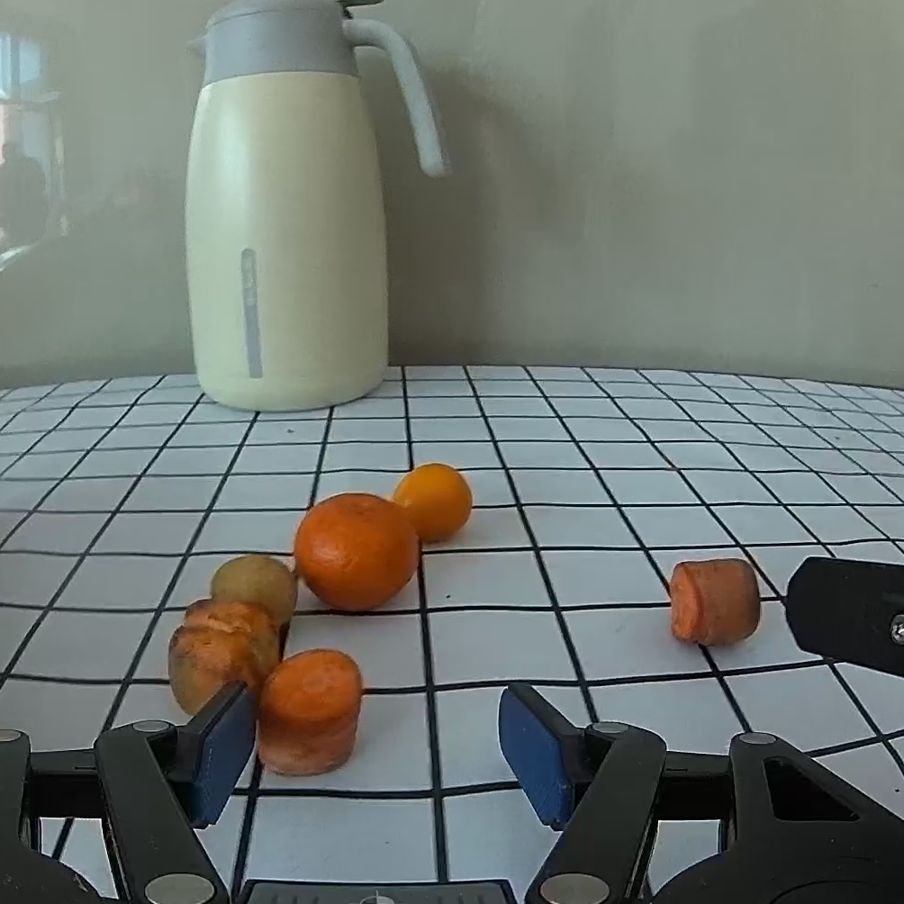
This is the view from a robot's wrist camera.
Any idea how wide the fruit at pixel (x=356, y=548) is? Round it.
4 cm.
